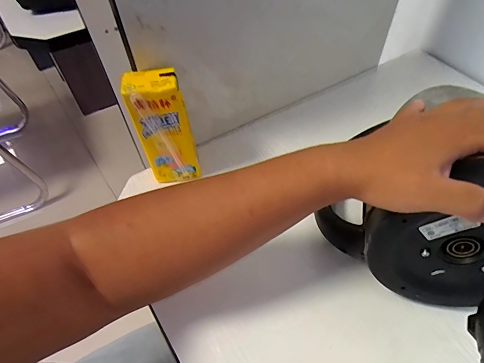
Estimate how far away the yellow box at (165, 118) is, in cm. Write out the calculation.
Edge pixels: (144, 70), (178, 182)
Actual size ≈ 13.2 cm
Size in pixels = √((178 − 144)² + (182 − 70)²) = 117 px
Focal length ≈ 340 px
Depth = focal length × actual size ÷ size in pixels = 340 × 13.2 ÷ 117 = 38.4 cm
